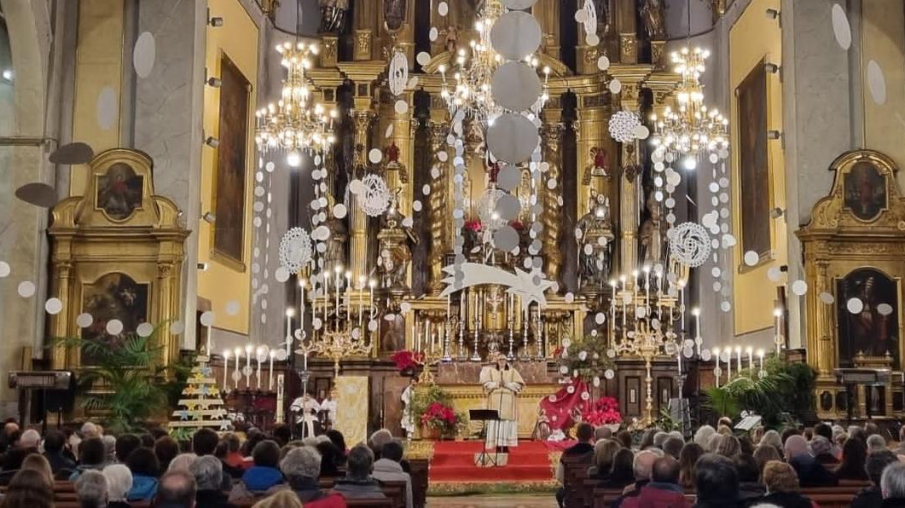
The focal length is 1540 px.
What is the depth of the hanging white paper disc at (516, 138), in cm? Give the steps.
Endpoints: (485, 138), (540, 138)
Physical size ≈ 30.7 cm
Size in the image = 540 − 485 = 55 px
Distance = focal length × physical size / size in the image = 1540 × 30.7 / 55 = 859.6 cm
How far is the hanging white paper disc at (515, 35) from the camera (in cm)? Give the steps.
Endpoints: (489, 35), (542, 35)
Physical size ≈ 29.4 cm
Size in the image = 542 − 489 = 53 px
Distance = focal length × physical size / size in the image = 1540 × 29.4 / 53 = 854.3 cm
